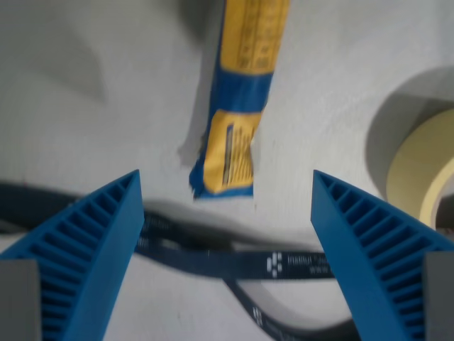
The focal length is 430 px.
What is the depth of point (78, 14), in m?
0.240
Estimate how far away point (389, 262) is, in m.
0.108
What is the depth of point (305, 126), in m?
0.268
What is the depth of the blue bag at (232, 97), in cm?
23.9
